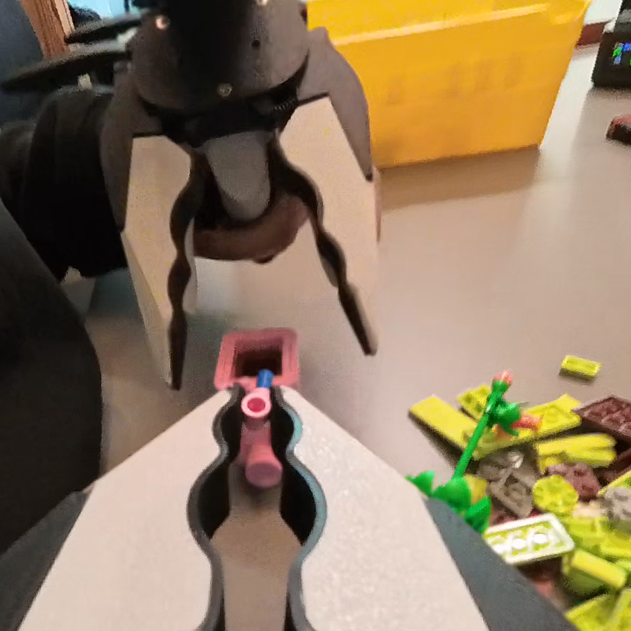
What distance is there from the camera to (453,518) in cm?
8.7

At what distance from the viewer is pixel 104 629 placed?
6.1 centimetres

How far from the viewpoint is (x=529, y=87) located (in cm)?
51.1

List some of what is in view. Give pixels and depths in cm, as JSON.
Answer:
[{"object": "yellow bin", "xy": [452, 72], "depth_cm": 49.6}]

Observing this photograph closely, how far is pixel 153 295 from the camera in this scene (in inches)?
8.11

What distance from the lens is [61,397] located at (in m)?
0.241

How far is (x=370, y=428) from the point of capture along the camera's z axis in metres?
0.268

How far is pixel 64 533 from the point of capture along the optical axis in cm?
7.7
